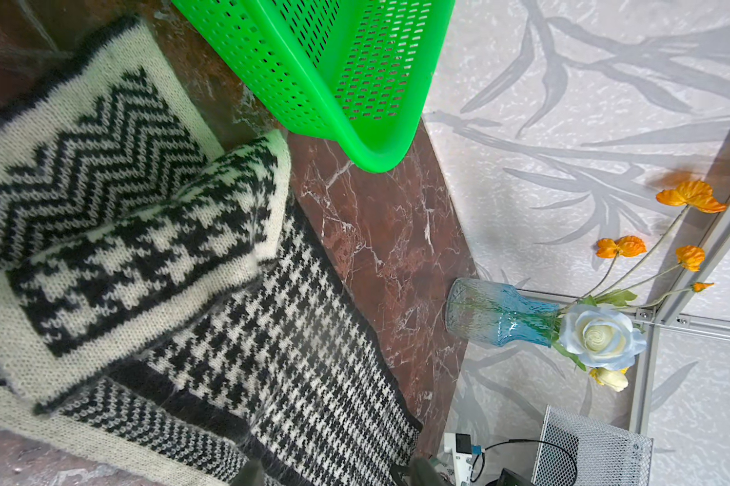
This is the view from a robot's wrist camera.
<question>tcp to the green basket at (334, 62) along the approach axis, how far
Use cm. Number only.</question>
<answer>31</answer>
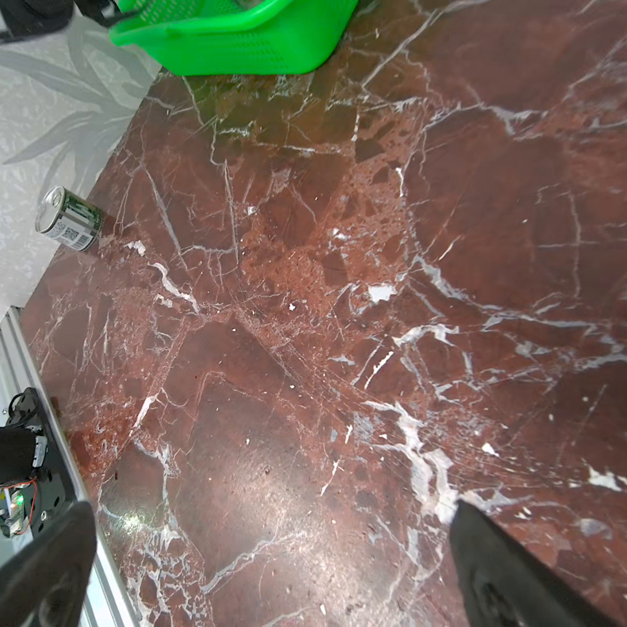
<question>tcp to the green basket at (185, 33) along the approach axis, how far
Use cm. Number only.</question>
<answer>39</answer>
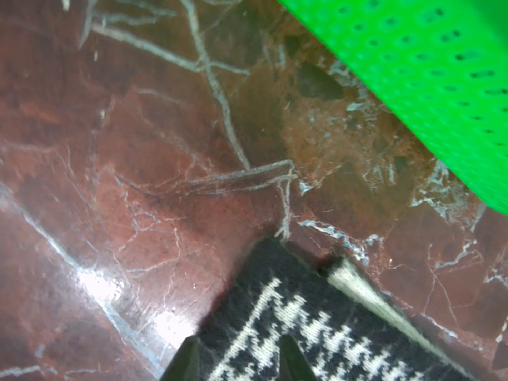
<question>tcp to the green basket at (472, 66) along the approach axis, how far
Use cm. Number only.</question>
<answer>1</answer>
